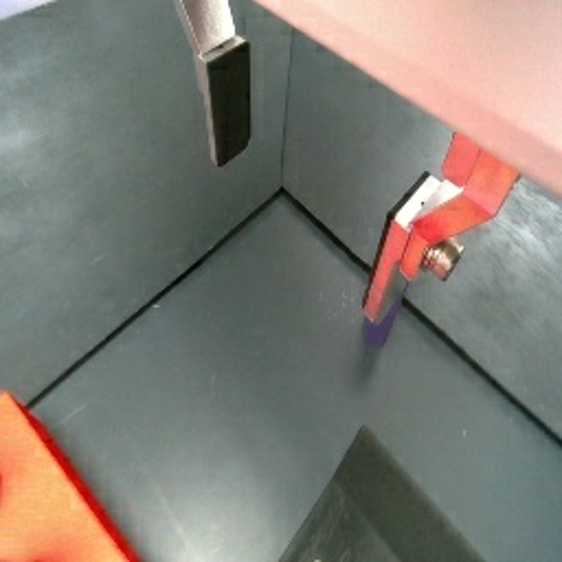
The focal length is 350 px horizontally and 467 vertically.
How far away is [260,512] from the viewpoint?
260 mm

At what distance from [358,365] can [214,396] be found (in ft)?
0.437

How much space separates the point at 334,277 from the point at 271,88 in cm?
18.5

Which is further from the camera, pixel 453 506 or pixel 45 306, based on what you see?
pixel 45 306

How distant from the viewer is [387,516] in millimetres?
243

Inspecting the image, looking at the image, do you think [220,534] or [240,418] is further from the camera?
[240,418]

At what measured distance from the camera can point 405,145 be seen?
0.343 meters

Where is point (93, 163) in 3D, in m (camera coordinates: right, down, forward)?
(-0.164, -0.081, 0.308)

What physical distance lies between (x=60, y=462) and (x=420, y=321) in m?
0.318

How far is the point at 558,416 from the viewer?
27.8 cm

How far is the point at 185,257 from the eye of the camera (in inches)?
14.08

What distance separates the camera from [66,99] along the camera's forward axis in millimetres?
297

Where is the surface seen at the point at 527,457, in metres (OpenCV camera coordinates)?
(0.209, 0.108, 0.280)

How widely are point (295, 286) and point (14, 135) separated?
26.5cm

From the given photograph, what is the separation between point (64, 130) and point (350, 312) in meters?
0.289

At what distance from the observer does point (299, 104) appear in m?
0.406

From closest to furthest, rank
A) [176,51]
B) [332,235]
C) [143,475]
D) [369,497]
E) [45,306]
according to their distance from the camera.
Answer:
[369,497] < [143,475] < [45,306] < [176,51] < [332,235]

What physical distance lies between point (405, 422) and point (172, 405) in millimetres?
201

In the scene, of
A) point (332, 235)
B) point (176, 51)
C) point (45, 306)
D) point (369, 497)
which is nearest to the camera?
point (369, 497)

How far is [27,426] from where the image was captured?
23.7cm

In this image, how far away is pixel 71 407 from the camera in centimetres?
29.6

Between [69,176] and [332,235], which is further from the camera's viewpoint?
[332,235]

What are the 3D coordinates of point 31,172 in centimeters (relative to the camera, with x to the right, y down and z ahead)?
(-20.3, -7.0, 28.5)
